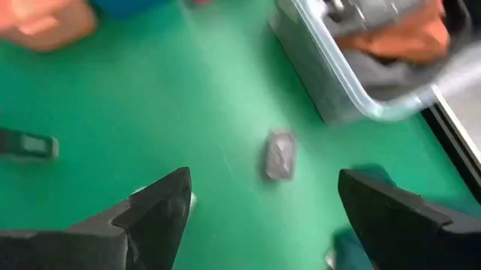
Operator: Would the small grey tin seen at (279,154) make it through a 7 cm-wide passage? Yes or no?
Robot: Yes
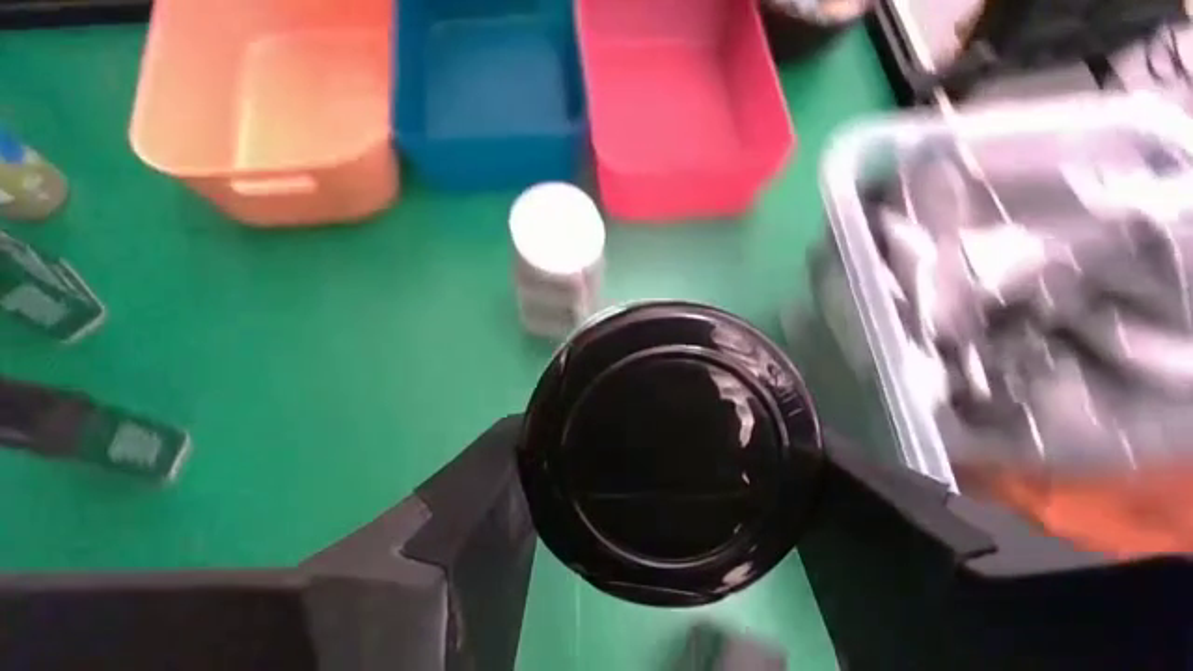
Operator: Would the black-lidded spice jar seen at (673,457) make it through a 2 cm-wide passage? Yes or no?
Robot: No
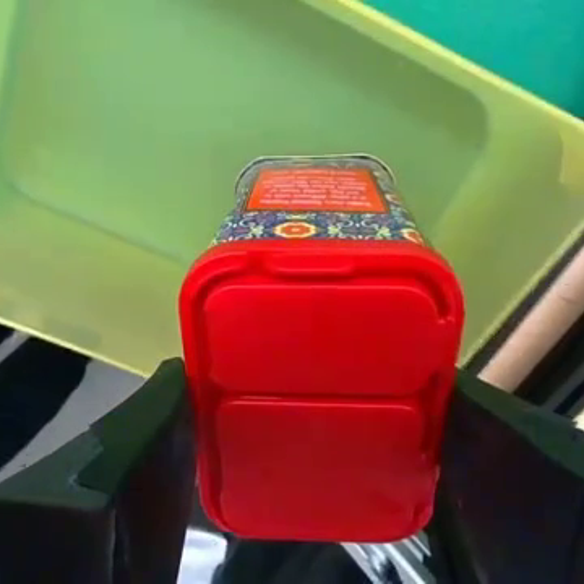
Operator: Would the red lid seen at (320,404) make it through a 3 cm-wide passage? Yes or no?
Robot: No
